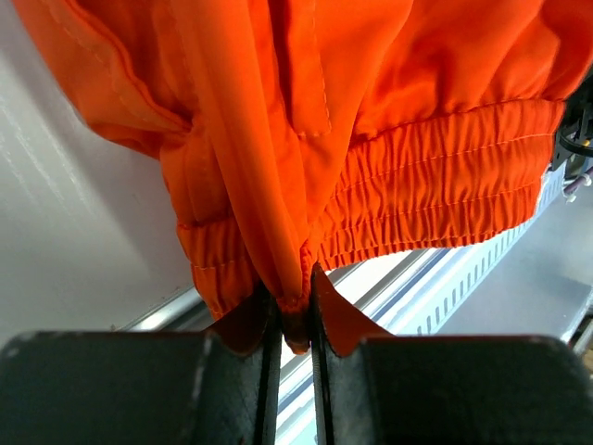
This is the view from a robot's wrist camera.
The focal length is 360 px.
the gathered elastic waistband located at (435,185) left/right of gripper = Right.
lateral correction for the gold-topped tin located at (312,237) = No gold-topped tin in this image.
